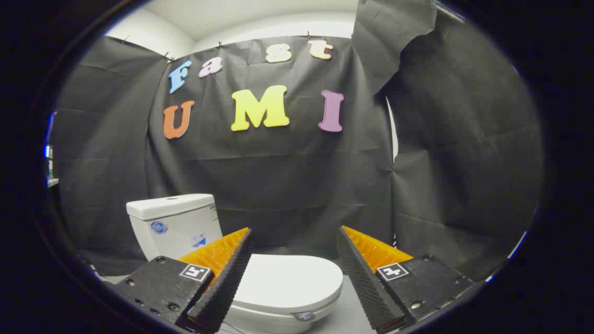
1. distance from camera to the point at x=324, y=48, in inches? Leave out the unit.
36.9
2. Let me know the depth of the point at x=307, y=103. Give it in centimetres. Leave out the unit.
102.3
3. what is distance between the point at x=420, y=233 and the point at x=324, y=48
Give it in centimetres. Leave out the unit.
145.2
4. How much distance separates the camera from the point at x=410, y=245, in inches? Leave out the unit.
21.8
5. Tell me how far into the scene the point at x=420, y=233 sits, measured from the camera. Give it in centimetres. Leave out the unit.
51.1
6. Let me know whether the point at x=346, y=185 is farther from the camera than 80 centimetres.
yep
